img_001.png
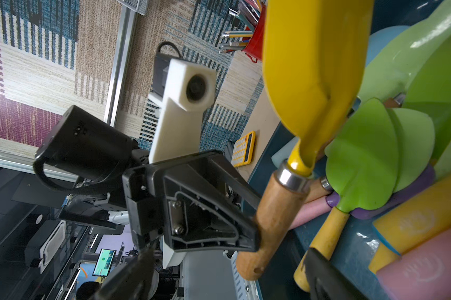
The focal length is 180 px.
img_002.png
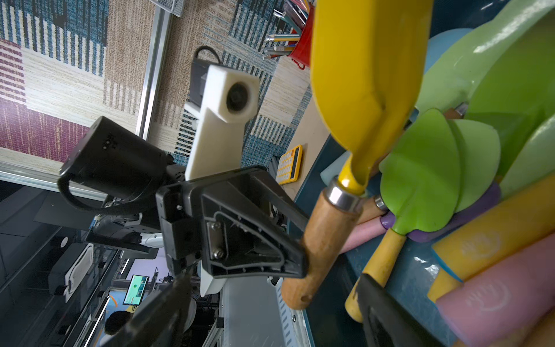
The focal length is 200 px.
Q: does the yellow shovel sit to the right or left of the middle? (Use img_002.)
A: right
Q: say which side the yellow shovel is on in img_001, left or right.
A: right
